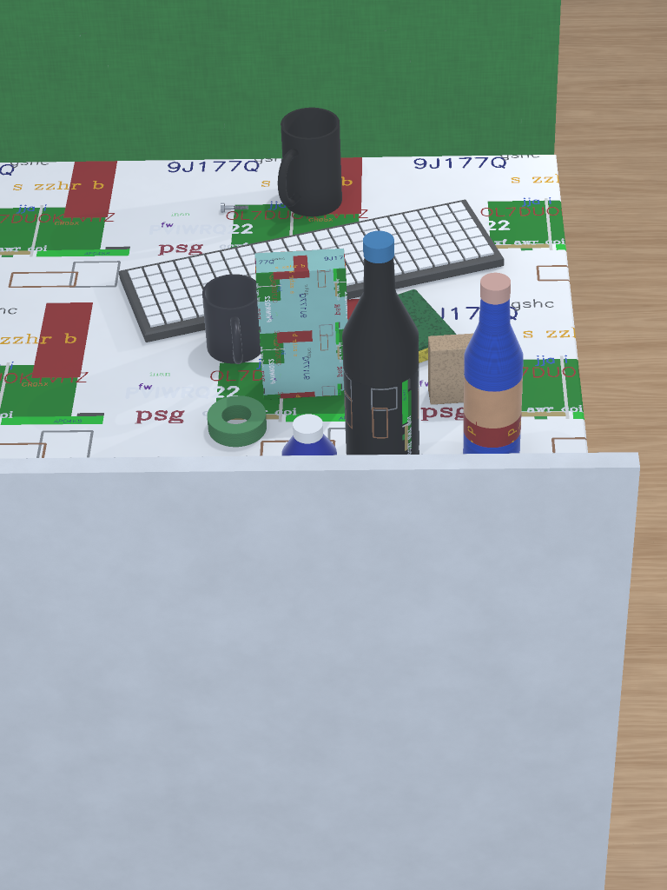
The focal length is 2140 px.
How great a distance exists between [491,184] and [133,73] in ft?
1.675

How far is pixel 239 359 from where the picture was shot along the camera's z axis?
2349 millimetres

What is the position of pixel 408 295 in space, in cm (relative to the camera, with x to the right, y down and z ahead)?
(8.6, -17.1, 244.4)

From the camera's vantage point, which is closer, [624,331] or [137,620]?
[137,620]

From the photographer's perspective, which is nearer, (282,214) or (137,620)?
(137,620)

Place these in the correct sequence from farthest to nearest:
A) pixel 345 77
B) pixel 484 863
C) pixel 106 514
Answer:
pixel 345 77
pixel 484 863
pixel 106 514

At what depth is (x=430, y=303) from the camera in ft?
8.104

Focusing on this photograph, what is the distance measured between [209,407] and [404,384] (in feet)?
0.970

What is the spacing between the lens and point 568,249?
3753mm

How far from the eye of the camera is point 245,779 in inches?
84.06

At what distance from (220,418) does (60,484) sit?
437 mm

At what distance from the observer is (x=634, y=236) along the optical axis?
3774 millimetres

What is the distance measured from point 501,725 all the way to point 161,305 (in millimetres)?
678

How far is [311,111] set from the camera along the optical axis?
259.1 centimetres

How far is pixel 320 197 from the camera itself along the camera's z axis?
8.507 ft

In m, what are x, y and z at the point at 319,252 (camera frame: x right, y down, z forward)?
(-0.015, -0.203, 2.260)

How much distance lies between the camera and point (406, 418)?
7.086ft
